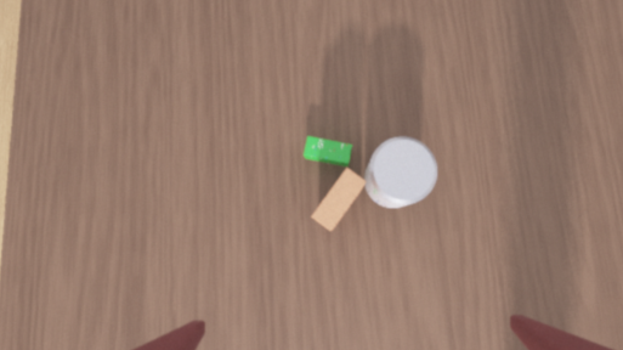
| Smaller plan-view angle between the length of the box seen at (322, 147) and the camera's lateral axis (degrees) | 12 |
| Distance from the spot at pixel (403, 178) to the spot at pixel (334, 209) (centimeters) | 8.4 |
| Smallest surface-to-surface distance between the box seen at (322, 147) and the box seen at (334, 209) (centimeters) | 1.8 |
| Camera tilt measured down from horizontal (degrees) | 82 |
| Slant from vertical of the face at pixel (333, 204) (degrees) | 90 |
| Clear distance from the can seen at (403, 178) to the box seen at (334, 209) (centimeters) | 0.7 |
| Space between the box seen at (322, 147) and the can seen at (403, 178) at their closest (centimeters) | 2.4 |
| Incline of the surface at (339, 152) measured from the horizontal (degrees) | 0 |
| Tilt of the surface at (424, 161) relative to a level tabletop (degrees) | 1 |
